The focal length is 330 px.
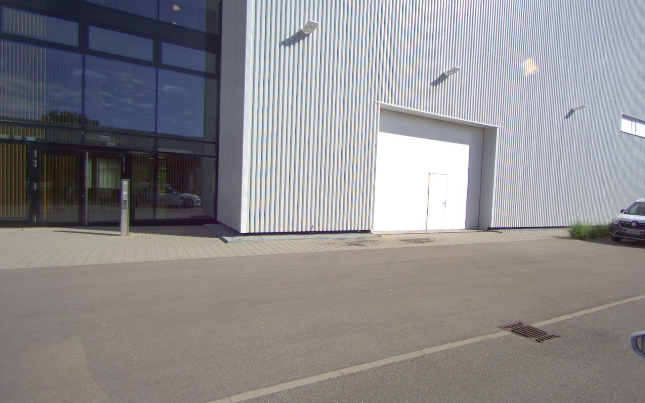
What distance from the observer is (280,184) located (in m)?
9.85

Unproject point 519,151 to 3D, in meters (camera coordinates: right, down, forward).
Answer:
(9.03, -2.33, 15.38)

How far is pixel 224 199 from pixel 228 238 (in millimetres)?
2714

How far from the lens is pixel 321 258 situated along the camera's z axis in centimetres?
721

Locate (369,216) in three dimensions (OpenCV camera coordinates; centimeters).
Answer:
(155, 41, 1150)

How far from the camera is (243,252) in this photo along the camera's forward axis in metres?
7.45

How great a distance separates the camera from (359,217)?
1129 cm

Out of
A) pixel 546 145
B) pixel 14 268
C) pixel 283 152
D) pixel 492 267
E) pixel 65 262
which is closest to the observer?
pixel 14 268

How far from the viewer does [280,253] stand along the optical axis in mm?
7497

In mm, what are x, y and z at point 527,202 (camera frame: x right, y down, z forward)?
(9772, -67, 15946)

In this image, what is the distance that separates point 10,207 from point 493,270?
13.5m

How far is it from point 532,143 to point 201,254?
15858 mm

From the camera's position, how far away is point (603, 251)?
33.2ft

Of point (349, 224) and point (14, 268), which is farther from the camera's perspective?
point (349, 224)

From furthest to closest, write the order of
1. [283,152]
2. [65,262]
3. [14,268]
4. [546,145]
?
[546,145]
[283,152]
[65,262]
[14,268]

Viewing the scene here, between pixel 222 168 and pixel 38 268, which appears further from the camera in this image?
pixel 222 168

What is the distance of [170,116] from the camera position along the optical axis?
11687 millimetres

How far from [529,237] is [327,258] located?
9.06 meters

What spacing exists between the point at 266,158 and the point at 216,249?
3137mm

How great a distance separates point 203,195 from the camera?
15.4m

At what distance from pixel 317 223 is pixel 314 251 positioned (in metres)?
2.77

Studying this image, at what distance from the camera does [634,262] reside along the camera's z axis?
8.63 m
